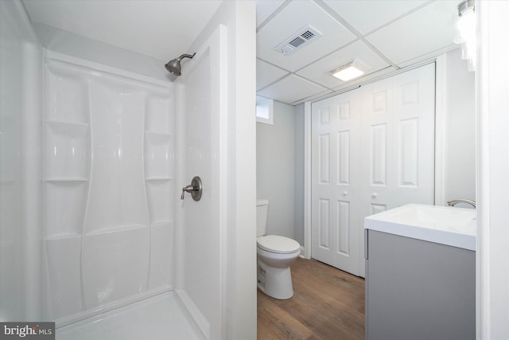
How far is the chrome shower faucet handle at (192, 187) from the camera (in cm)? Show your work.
Opposite edges: (195, 175), (195, 201)
Actual size: about 18.1 cm
Size in pixels = 201 - 175 = 26 px
Focal length: about 190 px
Distance = focal length * actual size / size in pixels = 190 * 18.1 / 26 = 132.3 cm
